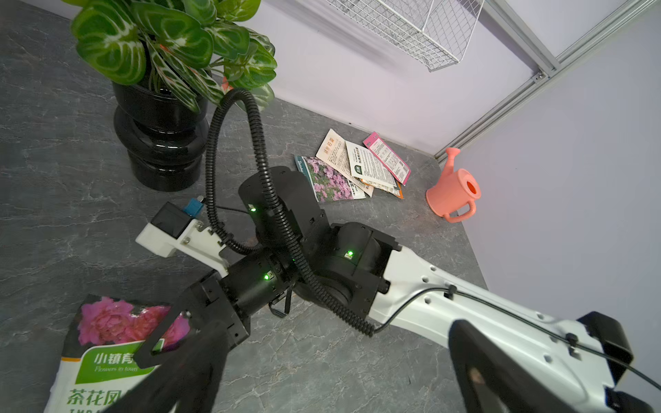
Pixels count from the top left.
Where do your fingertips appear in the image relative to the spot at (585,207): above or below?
Below
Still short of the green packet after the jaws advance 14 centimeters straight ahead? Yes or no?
No
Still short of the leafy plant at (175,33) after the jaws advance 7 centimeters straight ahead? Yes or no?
Yes
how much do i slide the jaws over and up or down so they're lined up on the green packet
Left: 24.7 centimeters, then down: 17.2 centimeters
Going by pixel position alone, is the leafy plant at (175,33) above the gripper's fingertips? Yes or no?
Yes
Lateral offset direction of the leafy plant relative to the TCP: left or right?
Left
